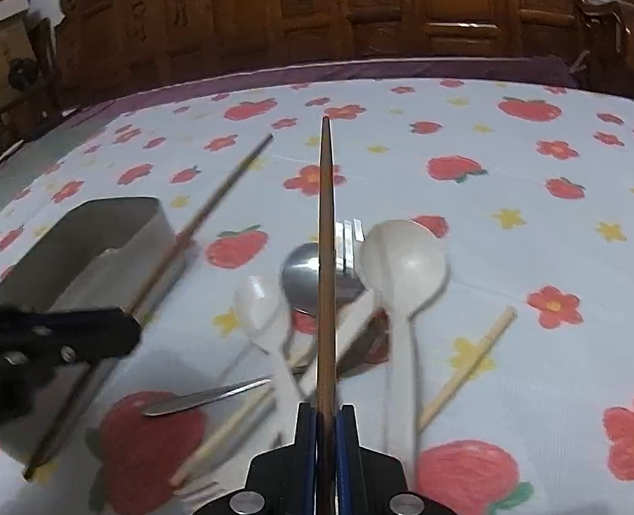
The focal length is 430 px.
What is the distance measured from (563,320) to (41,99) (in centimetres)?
218.8

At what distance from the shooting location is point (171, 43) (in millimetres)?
1422

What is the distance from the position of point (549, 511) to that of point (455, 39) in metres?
1.206

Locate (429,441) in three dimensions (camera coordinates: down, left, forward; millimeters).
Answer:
(84, -52, 183)

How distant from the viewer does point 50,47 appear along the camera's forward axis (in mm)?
1668

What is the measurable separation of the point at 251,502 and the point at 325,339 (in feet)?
0.225

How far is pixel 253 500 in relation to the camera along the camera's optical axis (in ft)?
0.244

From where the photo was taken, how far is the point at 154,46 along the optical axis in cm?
145.2

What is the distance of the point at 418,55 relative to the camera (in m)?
1.124

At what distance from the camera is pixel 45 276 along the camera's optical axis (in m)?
0.321

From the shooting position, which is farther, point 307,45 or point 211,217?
point 307,45

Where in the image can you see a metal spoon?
(304, 271)

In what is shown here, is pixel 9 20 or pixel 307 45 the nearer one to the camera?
pixel 307 45

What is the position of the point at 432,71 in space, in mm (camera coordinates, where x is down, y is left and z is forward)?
(-470, -281, 980)

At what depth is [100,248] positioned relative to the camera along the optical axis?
37.0 cm

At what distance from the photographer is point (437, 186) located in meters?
0.350

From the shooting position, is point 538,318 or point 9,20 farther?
point 9,20

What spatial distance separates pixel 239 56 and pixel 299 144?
1074 mm
